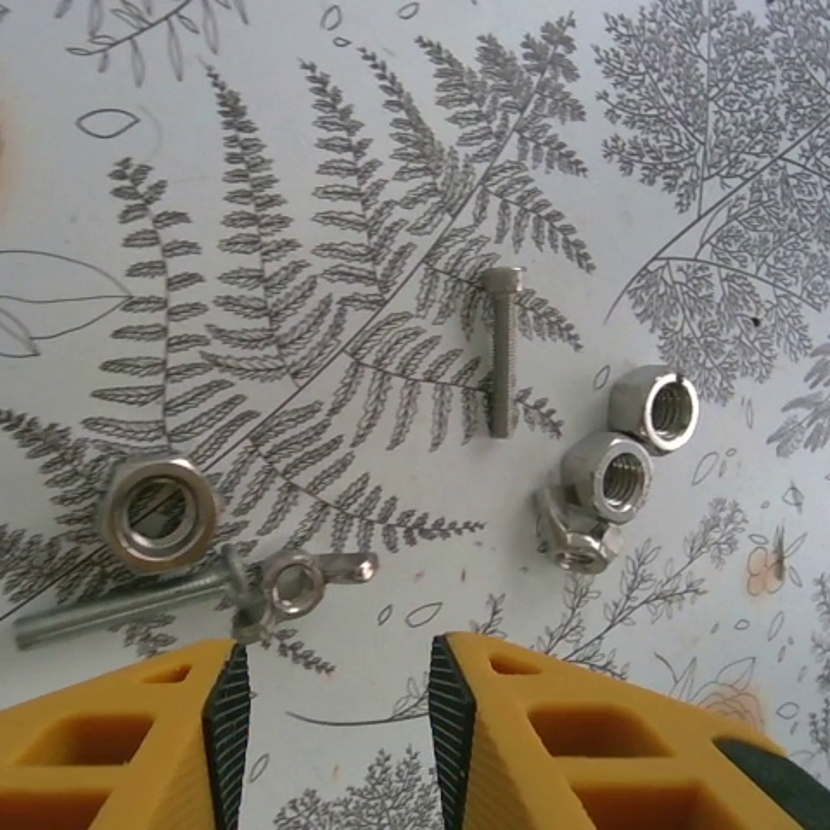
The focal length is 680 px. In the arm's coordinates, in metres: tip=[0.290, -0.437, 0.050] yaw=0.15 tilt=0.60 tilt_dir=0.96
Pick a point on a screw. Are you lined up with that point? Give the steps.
Screw: at (500, 280)
Where the gripper would land if it went straight down: (269, 610)
Gap right in the picture ~ 0.050 m
Gap up in the picture ~ 0.060 m
Picture right, in the arm's axes = (cos(yaw), sin(yaw)) = (cos(0.15), sin(0.15)) = (0.989, 0.149)
Picture up, in the arm's axes = (-sin(yaw), cos(yaw)) = (-0.149, 0.989)
Move = gap right * picture right + gap up * picture up = 0.050 * (0.989, 0.149) + 0.060 * (-0.149, 0.989) = (0.041, 0.067) m
Goal = tip + move = (0.290, -0.437) + (0.041, 0.067) = (0.331, -0.370) m
Length of the move = sqrt(0.041**2 + 0.067**2) = 0.079 m
Lined up (within 0.02 m)? 0.079 >= 0.02, so no
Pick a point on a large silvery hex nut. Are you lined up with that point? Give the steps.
Large silvery hex nut: at (654, 402)
Where the gripper would land if it went straight down: (269, 610)
Gap right in the picture ~ 0.098 m
Gap up in the picture ~ 0.035 m
Picture right, in the arm's axes = (cos(yaw), sin(yaw)) = (cos(0.15), sin(0.15)) = (0.989, 0.149)
Picture up, in the arm's axes = (-sin(yaw), cos(yaw)) = (-0.149, 0.989)
Move = gap right * picture right + gap up * picture up = 0.098 * (0.989, 0.149) + 0.035 * (-0.149, 0.989) = (0.092, 0.049) m
Goal = tip + move = (0.290, -0.437) + (0.092, 0.049) = (0.382, -0.388) m
Length of the move = sqrt(0.092**2 + 0.049**2) = 0.104 m
Lined up (within 0.02 m)? 0.104 >= 0.02, so no
